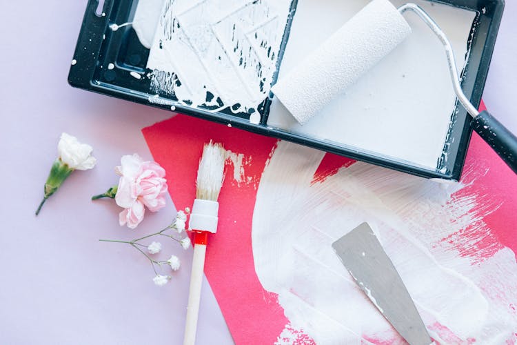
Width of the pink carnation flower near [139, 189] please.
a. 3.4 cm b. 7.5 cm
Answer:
a
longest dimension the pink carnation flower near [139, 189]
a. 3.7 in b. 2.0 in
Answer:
b
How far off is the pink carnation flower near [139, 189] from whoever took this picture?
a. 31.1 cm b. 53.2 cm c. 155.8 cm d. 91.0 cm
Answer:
b
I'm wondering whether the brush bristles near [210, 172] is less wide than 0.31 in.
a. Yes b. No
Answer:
b
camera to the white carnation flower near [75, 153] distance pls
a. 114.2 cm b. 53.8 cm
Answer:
b
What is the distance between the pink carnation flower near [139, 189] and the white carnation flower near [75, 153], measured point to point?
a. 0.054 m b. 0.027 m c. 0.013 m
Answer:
a
